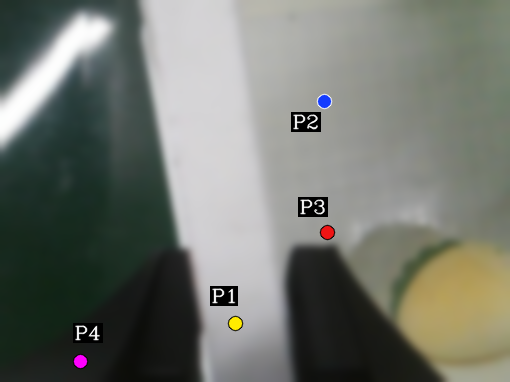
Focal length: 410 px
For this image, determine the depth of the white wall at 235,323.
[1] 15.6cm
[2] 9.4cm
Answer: 2
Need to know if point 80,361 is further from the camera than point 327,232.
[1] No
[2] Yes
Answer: 1
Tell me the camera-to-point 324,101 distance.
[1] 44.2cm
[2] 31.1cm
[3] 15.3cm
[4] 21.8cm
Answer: 2
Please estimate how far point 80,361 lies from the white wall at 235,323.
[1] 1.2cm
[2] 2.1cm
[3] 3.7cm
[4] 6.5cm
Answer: 3
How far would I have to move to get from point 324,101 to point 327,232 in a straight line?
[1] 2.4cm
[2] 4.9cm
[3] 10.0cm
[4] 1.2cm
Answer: 3
